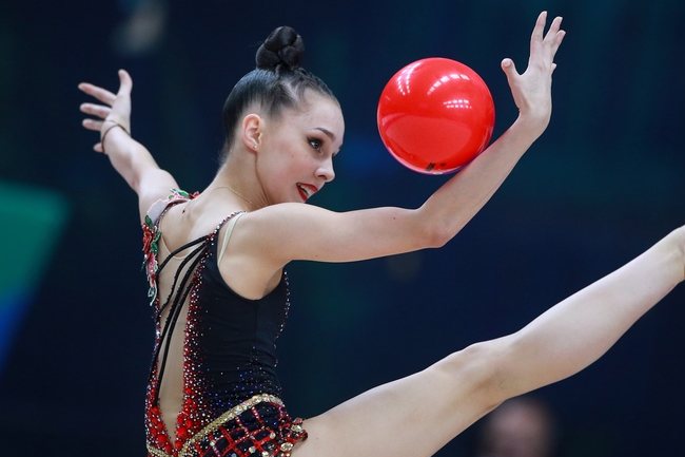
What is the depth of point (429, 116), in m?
10.020
